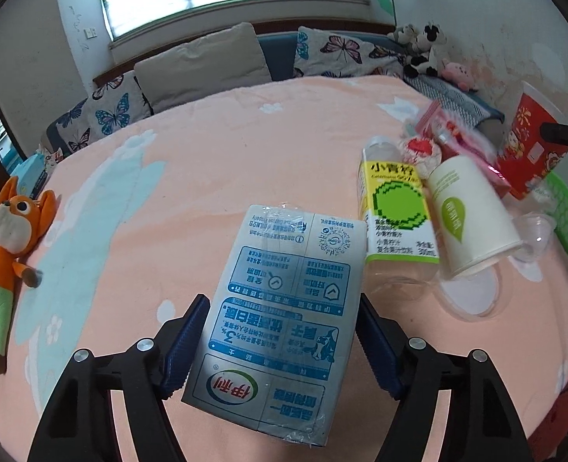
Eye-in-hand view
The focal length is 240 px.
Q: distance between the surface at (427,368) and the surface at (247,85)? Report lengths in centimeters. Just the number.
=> 113.2
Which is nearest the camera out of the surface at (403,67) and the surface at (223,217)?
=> surface at (223,217)
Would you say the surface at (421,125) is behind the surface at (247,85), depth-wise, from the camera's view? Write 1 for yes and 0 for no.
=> 0
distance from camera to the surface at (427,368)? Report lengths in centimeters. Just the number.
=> 5.6
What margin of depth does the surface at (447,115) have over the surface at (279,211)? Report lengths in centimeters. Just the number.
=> 6.2
